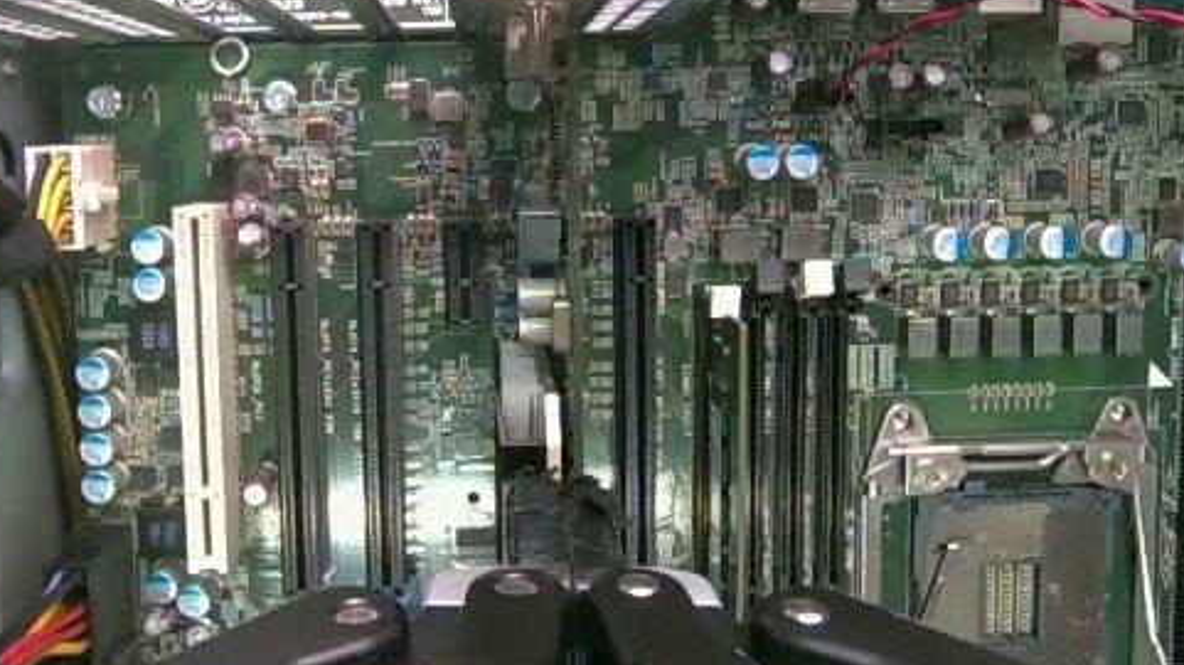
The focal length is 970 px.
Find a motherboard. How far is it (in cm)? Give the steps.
Location: (756, 304)
Endpoints: (76, 280), (1183, 334)
Size in pixels = √((1183 - 76)² + (334 - 280)²) = 1108 px
Actual size ≈ 27.4 cm
Depth = focal length × actual size / size in pixels = 970 × 27.4 / 1108 = 24.0 cm
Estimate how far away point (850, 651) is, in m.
0.094
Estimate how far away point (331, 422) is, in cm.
23.6
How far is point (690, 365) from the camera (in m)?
0.238
